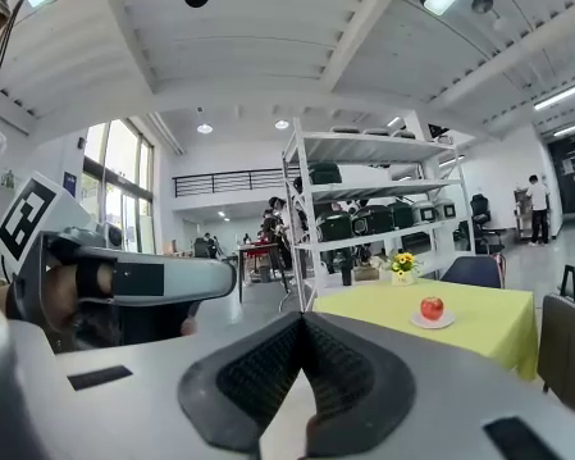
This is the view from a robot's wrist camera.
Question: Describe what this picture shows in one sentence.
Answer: A wide-angle view from a gripper shows a large, bright workshop with a cloth-covered table holding an apple on a plate and some yellow flowers, with a white shelving rack behind it.

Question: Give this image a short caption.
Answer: Gripper facing a table in a workshop

Question: The point at (200, 121) closer than 10 metres to the lens? Write 1 for yes and 0 for no.
Answer: 1

Question: Depth check: which is nearer the camera, the apple at (432, 308) or the flowers at (402, 267)?
Answer: The apple.

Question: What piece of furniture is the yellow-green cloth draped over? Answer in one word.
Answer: Table

Question: How far off is the flowers at (402, 267) from the point at (200, 121) in meters? No need to be exact.
Answer: About 7.1 metres.

